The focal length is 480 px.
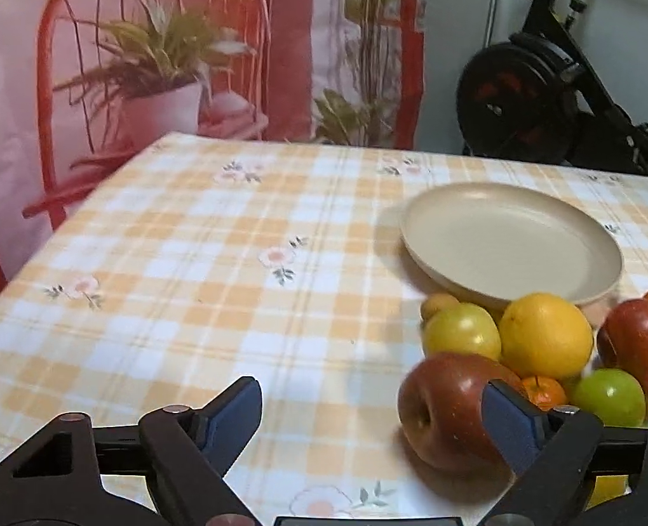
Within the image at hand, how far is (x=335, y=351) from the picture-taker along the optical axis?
305 mm

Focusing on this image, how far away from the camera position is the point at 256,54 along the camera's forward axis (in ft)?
2.517

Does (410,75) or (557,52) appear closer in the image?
(410,75)

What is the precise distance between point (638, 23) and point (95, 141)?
62.02 inches

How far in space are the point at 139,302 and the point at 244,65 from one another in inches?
21.80

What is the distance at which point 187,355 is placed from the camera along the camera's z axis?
11.88 inches

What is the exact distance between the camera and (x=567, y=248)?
1.299 feet

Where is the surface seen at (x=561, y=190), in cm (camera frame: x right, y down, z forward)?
(28.2, -8.9, 51.3)

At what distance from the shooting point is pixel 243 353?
304 mm

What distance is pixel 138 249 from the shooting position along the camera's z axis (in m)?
0.407

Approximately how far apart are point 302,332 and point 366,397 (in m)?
0.071

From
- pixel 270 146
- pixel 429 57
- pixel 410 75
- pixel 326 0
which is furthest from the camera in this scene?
pixel 429 57

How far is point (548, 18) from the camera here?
1.188 m

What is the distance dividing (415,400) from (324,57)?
2.699ft

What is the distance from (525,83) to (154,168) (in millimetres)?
1220

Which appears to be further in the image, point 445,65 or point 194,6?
point 445,65

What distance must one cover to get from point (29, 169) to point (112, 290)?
33.9cm

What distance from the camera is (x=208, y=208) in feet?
1.529

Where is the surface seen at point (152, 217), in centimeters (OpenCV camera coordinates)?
(-17.3, -4.5, 45.5)

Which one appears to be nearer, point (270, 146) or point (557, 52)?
point (270, 146)

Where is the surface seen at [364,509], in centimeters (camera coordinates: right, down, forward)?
(1.8, 12.1, 21.1)

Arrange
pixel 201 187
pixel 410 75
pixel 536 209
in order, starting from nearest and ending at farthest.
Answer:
pixel 536 209 → pixel 201 187 → pixel 410 75

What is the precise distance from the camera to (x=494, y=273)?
0.367 m
